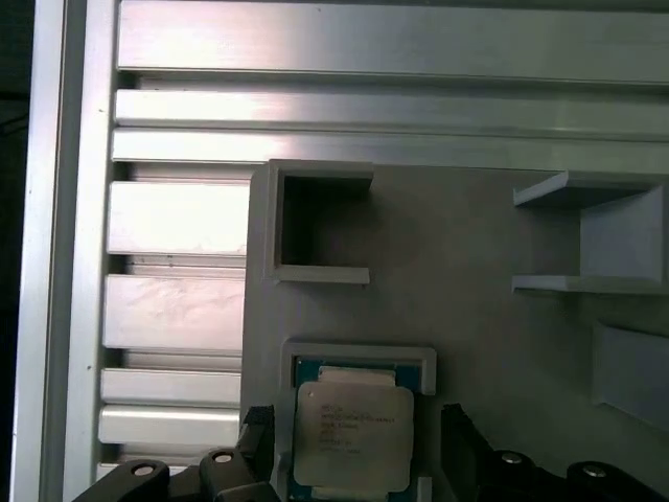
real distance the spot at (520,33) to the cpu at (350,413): 172 mm.
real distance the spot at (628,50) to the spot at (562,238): 88 mm.
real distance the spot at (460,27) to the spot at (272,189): 117 mm.
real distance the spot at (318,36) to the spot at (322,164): 79 mm.
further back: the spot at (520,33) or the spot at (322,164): The spot at (520,33).
